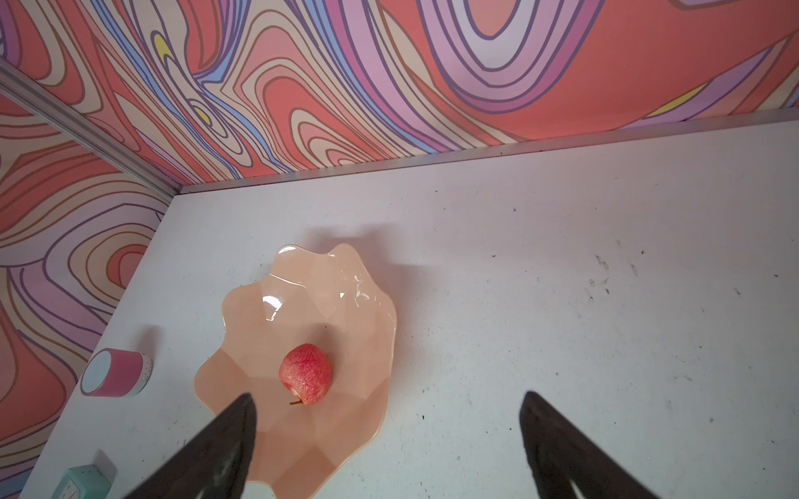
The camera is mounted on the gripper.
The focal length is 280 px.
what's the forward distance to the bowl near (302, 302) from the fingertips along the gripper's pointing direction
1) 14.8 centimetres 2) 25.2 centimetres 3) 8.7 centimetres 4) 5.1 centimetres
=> 2
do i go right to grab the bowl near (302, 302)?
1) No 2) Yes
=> 1
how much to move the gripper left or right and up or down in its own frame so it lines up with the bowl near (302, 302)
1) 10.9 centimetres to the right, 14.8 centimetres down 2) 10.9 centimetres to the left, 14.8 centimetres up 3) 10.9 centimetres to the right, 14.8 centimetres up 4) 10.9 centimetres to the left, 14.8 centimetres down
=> 4
